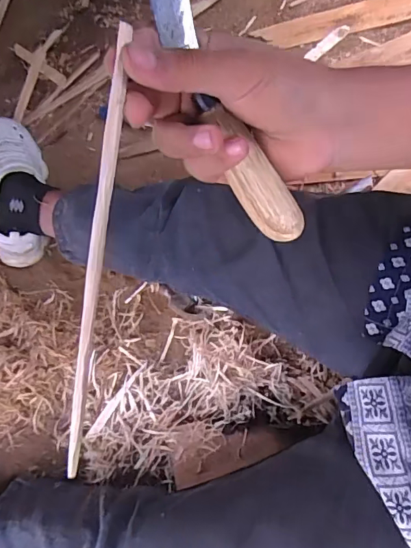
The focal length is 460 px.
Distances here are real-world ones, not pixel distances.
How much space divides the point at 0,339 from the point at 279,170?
27.23 inches

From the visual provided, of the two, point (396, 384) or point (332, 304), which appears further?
point (332, 304)

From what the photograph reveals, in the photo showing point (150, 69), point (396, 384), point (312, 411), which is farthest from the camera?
point (312, 411)

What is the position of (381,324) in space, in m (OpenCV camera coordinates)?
(0.171, 0.049, 0.445)

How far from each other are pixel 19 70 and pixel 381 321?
3.354 feet

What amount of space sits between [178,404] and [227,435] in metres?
0.099

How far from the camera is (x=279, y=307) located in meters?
0.526

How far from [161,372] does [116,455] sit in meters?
0.139

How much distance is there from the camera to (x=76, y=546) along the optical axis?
57.7 centimetres

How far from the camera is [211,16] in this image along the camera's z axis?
2.971 feet

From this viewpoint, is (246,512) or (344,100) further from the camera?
(246,512)

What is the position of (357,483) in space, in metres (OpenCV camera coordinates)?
(0.141, 0.193, 0.432)

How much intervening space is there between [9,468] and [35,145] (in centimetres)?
59.6

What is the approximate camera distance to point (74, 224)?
74.2cm

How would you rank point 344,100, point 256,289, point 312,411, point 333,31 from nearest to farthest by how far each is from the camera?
point 344,100 → point 256,289 → point 312,411 → point 333,31

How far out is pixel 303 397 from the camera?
0.620m

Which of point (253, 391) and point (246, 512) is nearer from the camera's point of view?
point (246, 512)

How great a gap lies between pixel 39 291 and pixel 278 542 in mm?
606

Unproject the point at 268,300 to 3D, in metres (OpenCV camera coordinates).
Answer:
(0.073, 0.030, 0.531)

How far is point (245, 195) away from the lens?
273 millimetres

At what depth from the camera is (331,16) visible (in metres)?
0.805

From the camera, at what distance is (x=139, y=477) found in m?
0.705

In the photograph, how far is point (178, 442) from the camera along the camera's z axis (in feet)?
2.220
